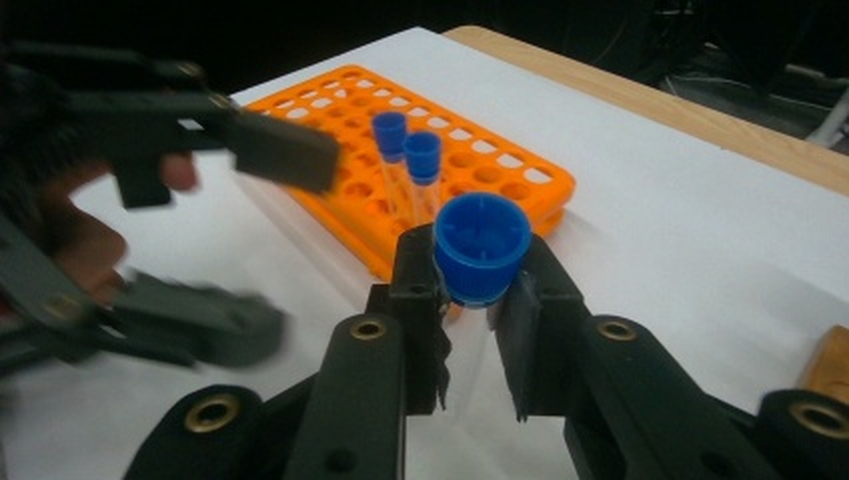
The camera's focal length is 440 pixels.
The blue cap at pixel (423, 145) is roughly 0.013 metres across.
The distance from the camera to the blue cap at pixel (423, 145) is 0.179 metres.
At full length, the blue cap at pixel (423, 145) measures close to 0.022 metres.
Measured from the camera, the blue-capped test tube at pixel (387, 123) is 0.192 metres away.
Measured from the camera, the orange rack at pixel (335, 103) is 0.347 metres away.
